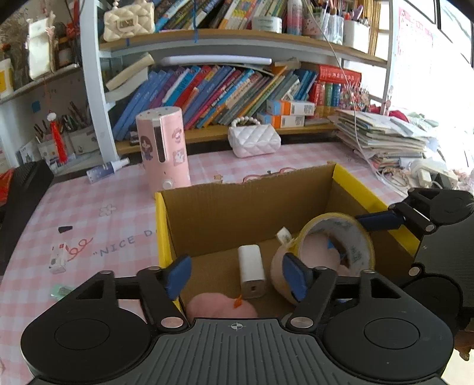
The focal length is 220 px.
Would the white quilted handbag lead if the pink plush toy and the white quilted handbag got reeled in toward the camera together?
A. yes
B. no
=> B
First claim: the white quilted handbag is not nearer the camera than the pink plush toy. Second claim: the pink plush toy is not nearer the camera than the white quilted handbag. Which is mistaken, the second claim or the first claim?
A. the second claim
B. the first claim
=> A
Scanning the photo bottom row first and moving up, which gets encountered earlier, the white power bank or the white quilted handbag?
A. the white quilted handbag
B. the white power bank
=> B
